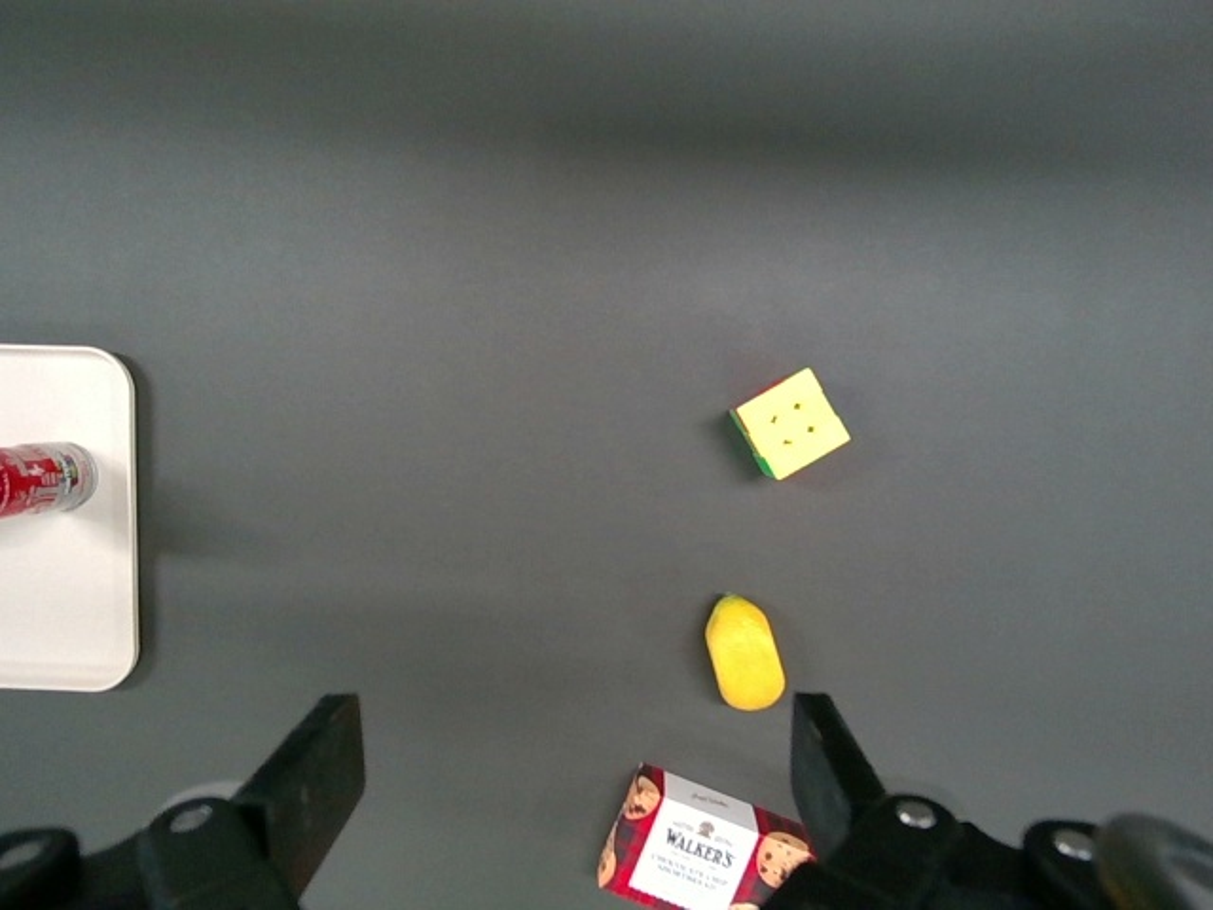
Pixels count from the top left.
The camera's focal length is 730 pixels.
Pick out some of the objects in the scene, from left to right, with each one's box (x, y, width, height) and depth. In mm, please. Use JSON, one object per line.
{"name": "white tray", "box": [0, 345, 138, 347], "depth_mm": 569}
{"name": "red soda can", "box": [0, 442, 97, 77], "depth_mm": 528}
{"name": "red Walkers cookie box", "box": [597, 764, 216, 146], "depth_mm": 524}
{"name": "yellow mango", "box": [705, 593, 80, 118], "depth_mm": 506}
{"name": "yellow cube", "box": [730, 368, 119, 112], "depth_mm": 493}

